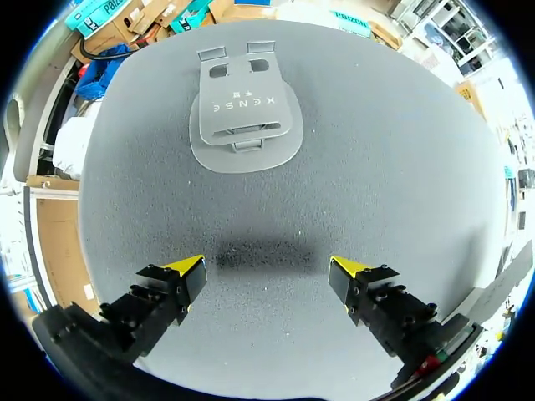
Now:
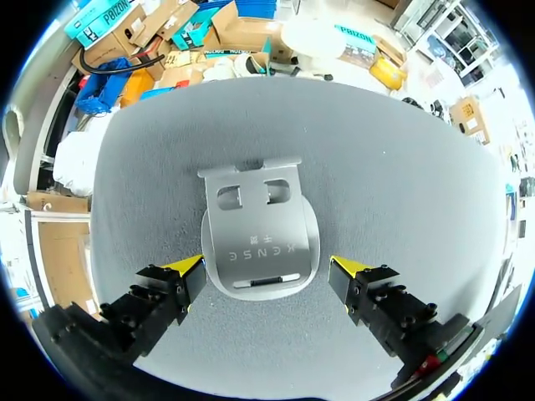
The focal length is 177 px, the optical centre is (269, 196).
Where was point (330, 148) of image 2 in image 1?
[306, 55]
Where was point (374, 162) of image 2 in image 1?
[348, 68]
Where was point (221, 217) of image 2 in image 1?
[211, 82]
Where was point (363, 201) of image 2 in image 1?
[341, 91]
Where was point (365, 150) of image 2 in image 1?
[338, 60]
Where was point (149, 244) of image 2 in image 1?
[141, 133]
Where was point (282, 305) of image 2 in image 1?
[267, 180]
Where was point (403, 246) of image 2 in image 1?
[393, 141]
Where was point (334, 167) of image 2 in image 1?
[310, 66]
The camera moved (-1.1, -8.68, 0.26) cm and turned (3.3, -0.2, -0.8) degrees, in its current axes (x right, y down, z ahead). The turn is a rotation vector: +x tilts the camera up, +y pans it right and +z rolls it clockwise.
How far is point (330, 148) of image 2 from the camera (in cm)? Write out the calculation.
In image 1: (306, 55)
Lens distortion: too large to triangulate
Depth ≈ 12.9 cm
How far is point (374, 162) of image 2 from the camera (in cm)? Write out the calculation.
In image 1: (348, 68)
Lens distortion: too large to triangulate
Depth ≈ 13.0 cm
